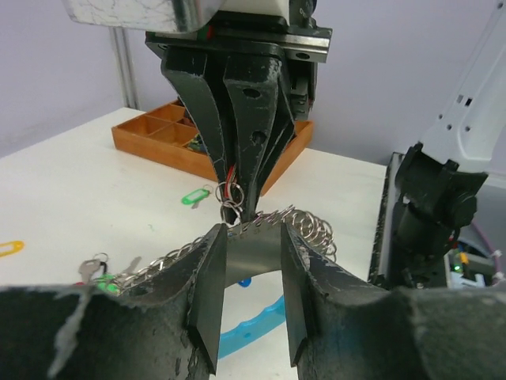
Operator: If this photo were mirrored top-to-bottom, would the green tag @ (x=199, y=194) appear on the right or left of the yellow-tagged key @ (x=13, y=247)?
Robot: Right
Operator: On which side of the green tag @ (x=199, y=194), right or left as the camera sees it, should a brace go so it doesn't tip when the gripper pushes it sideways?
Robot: Left
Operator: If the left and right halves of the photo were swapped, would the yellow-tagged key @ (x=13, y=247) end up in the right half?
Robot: Yes
